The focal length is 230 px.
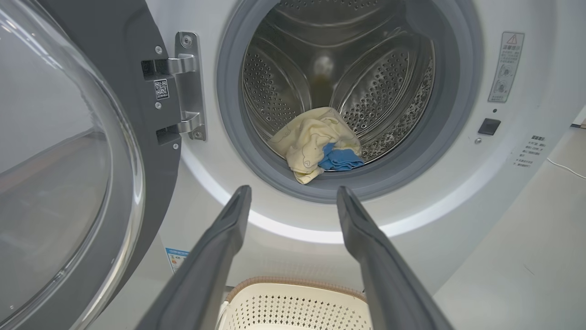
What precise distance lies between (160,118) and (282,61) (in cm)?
40.0

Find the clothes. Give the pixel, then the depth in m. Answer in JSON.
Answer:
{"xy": [311, 140], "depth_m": 0.372}

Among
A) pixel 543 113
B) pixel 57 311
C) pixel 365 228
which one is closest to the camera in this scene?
pixel 365 228

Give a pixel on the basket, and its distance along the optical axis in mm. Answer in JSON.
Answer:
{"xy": [297, 299], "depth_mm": 426}

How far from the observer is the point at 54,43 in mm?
128

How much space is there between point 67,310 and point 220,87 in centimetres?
25.3

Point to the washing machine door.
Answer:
(59, 183)

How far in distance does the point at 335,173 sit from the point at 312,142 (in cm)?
7.4

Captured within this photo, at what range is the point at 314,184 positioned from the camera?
14.68 inches

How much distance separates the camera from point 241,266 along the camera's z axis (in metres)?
0.441

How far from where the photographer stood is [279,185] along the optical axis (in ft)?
1.155

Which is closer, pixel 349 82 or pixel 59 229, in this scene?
pixel 59 229

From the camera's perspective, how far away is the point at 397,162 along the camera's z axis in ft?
1.124

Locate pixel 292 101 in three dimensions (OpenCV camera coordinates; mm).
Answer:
(-2, -164, 615)

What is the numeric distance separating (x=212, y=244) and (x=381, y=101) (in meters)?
0.635

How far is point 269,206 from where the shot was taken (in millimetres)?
379

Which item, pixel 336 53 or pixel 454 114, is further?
pixel 336 53

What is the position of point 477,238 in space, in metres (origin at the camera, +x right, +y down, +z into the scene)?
(0.306, 0.128, 0.362)

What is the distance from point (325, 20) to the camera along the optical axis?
20.37 inches

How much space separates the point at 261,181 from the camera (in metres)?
0.353
